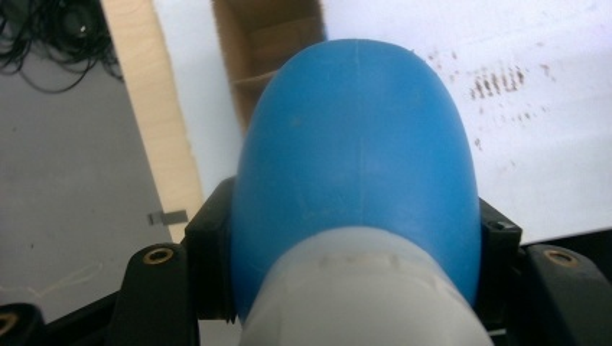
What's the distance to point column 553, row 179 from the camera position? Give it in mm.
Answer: Depth: 445 millimeters.
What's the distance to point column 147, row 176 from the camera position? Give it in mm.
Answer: Depth: 1114 millimeters.
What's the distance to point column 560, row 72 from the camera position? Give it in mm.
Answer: Depth: 426 millimeters.
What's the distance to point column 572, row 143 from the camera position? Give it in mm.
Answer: Depth: 437 millimeters.
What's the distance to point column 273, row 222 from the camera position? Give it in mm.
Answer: Depth: 69 millimeters.
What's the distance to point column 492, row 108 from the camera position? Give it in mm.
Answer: Depth: 438 millimeters.
